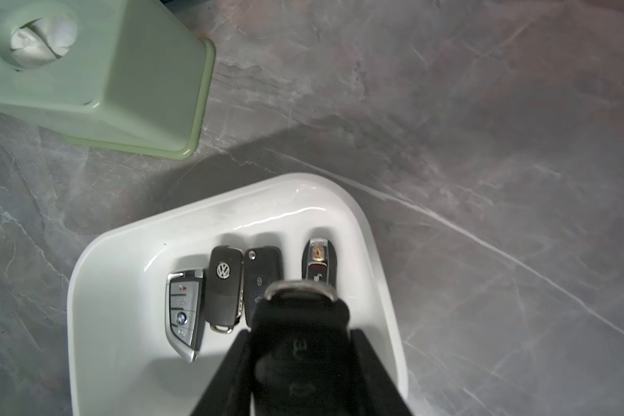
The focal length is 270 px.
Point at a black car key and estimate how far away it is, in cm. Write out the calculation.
Position in the image: (224, 283)
Edges: (205, 288), (242, 290)
Size in pixels = sqrt((242 - 205)**2 + (290 - 288)**2) = 37 px
Physical size ~ 3.3 cm
Distance from the camera = focal length * physical size / size in pixels = 270 * 3.3 / 37 = 24.1 cm
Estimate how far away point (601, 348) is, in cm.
17.9
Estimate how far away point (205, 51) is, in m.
0.282
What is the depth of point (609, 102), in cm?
19.4
